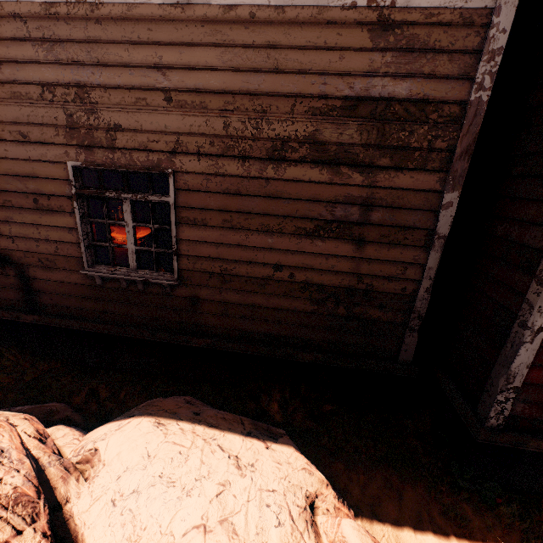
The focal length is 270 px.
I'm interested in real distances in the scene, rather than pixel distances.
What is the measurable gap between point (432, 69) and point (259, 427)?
13.7ft

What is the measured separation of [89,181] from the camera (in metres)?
3.74

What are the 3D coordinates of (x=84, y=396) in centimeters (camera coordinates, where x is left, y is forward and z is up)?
(256, 372, -171)

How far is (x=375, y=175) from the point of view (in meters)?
3.09

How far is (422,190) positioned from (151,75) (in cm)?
333

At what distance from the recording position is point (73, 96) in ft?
10.6

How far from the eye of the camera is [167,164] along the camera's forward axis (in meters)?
3.34

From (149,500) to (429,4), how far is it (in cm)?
488

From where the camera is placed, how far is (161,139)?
3.26 meters

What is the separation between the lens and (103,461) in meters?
2.39

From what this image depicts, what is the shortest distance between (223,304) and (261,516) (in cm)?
238

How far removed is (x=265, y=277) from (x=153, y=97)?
2.50 m

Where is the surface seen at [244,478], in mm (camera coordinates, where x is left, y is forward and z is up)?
(228, 2312, -1767)

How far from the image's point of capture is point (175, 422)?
112 inches

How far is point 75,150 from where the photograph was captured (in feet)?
11.3

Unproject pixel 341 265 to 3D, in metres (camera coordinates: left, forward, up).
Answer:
(-0.90, 3.48, 0.07)

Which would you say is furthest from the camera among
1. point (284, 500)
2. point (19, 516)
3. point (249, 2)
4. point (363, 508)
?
point (363, 508)

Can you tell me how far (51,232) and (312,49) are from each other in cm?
410

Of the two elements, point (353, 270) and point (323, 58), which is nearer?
point (323, 58)

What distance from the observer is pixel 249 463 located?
8.14 ft

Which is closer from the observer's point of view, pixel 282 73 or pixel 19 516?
pixel 19 516

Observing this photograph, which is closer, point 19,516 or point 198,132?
point 19,516

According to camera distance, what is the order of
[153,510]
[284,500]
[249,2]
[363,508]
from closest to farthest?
1. [153,510]
2. [284,500]
3. [249,2]
4. [363,508]
